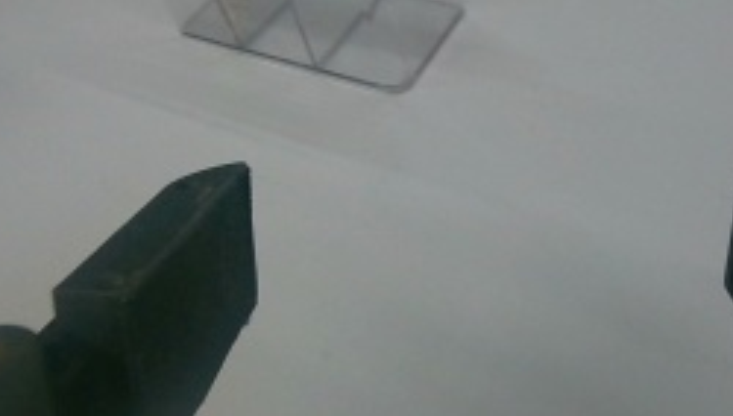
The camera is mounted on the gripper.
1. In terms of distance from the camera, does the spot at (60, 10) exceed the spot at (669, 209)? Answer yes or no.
Yes
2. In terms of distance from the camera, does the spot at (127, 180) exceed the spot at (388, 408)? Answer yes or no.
Yes
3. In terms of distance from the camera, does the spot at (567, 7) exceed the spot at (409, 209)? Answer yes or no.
Yes
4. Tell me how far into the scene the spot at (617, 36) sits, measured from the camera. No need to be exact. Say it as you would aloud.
Twenty-four centimetres
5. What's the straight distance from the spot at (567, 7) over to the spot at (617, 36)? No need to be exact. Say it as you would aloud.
Three centimetres
